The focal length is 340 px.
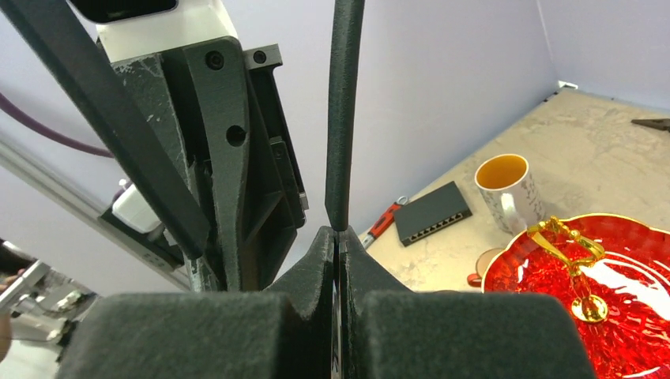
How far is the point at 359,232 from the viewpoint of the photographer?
0.887 m

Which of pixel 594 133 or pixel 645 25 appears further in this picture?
pixel 594 133

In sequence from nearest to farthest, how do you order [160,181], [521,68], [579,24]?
1. [160,181]
2. [579,24]
3. [521,68]

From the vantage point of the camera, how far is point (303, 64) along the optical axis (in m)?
0.685

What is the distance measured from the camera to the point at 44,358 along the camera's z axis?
80.56 inches

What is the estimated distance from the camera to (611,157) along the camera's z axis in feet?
2.002

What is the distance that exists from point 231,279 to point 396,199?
76.9cm

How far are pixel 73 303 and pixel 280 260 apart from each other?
5.294 ft

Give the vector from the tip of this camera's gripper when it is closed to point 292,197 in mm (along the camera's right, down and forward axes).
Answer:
(-24, -14, 33)

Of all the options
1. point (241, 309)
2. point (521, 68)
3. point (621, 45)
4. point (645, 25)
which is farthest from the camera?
point (521, 68)

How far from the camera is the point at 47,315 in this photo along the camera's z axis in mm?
1292

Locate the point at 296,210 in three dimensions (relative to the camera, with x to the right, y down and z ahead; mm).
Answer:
(-24, 8, 185)

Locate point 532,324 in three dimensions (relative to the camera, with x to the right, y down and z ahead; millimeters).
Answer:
(18, 12, 32)

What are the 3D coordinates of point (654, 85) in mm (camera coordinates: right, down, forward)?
(581, -204, 630)

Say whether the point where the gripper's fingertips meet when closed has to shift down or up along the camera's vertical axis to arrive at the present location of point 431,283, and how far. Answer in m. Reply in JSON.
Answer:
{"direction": "down", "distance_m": 0.151}

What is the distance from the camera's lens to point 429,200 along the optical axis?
769 millimetres

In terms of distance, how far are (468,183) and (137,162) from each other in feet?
2.492

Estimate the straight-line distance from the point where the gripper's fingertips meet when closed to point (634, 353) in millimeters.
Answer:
247

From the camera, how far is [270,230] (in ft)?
0.575

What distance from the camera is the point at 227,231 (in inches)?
5.16

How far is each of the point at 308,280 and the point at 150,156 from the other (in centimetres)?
6.0

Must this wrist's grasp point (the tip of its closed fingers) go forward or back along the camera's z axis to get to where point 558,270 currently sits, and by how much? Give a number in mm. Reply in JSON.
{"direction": "forward", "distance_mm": 146}

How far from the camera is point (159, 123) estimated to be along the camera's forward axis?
5.55 inches

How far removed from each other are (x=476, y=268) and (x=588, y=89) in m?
0.541

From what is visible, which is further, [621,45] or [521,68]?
[521,68]

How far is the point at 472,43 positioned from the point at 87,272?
43.48 inches
